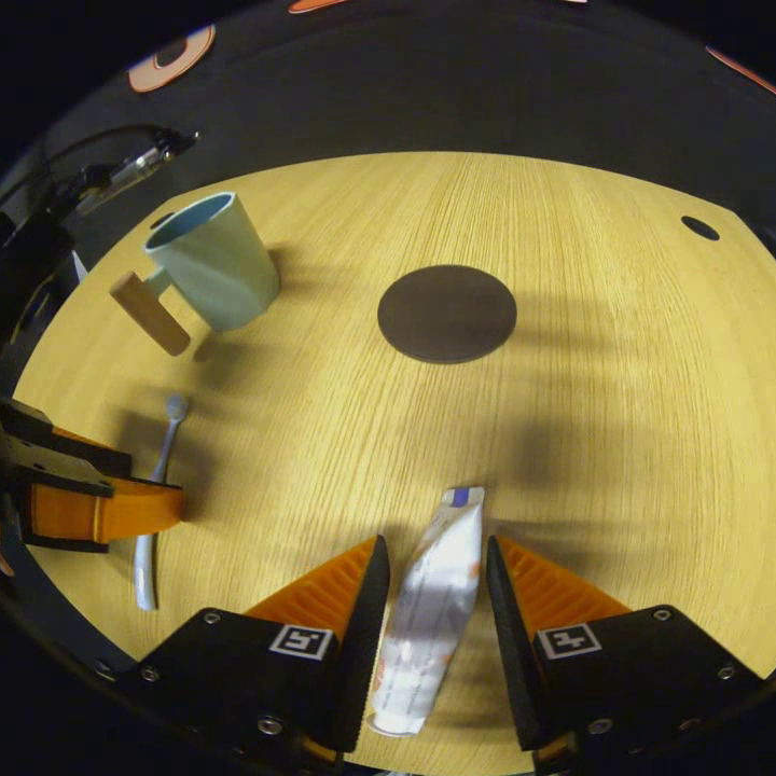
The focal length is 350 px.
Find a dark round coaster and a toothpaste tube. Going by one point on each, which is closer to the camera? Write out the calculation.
Dark round coaster: pixel (446, 308), depth ≈ 21.1 cm
Toothpaste tube: pixel (437, 594), depth ≈ 11.6 cm
Depths: 11.6 < 21.1
Closer: toothpaste tube
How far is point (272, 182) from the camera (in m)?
0.36
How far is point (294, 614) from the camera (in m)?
0.08
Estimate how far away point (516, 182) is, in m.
0.31
